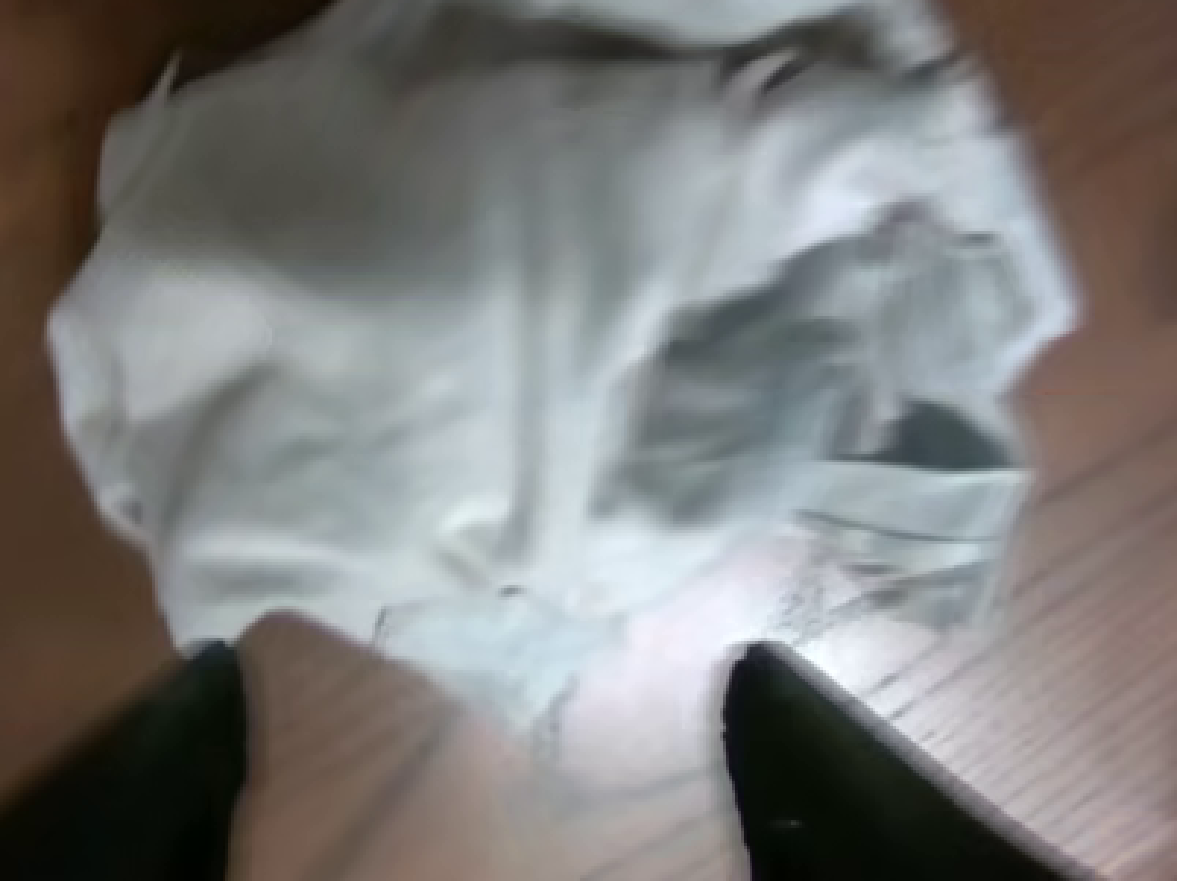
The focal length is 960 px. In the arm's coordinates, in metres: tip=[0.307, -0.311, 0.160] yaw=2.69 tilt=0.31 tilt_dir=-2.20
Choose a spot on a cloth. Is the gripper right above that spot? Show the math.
Cloth: pixel (566, 297)
Where the gripper would land: (460, 457)
Offset right in the image ≈ 0.020 m
Offset up in the image ≈ 0.031 m
Image right, in the arm's axes = (cos(yaw), sin(yaw)) = (cos(2.69), sin(2.69)) = (-0.900, 0.436)
Image up, in the arm's axes = (-sin(yaw), cos(yaw)) = (-0.436, -0.900)
Move = offset right × image right + offset up × image up = 0.020 × (-0.900, 0.436) + 0.031 × (-0.436, -0.900) = (-0.032, -0.019) m
New position = tip + move = (0.307, -0.311) + (-0.032, -0.019) = (0.275, -0.330) m
Length of the move = √((-0.032)² + (-0.019)²) = 0.037 m
Lined up (within 0.02 m)? 0.037 ≥ 0.02, so no
